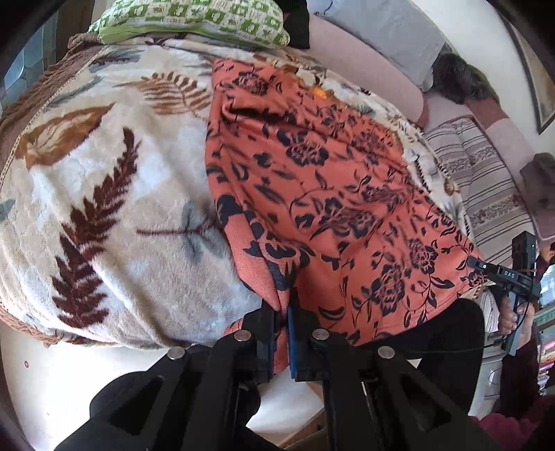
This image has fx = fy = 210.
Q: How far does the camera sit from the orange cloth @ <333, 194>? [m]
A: About 0.256 m from the camera.
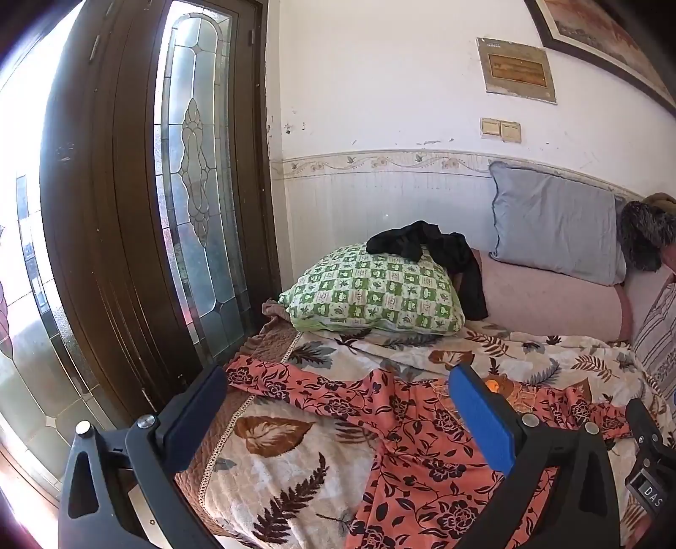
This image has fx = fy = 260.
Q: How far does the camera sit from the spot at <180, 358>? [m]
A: About 0.831 m from the camera.
